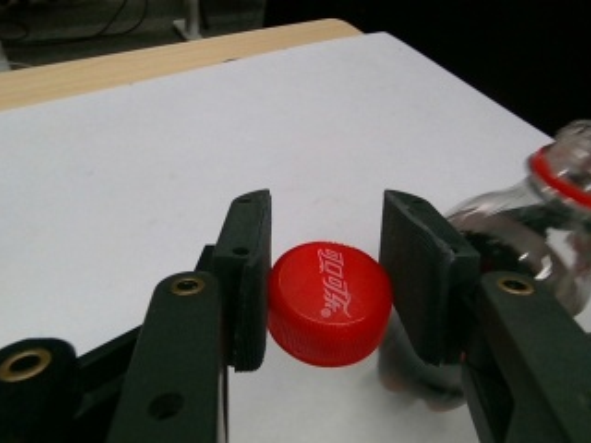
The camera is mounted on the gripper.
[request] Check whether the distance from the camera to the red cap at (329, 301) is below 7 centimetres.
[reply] no
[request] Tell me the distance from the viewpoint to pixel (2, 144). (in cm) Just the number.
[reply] 32.4
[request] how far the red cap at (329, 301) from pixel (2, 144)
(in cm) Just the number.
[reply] 34.8
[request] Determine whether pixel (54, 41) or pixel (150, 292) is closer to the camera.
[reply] pixel (150, 292)
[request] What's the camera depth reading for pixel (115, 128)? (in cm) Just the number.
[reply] 36.1
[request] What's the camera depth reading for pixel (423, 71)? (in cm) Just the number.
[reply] 54.2
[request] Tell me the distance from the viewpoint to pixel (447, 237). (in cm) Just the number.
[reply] 8.4
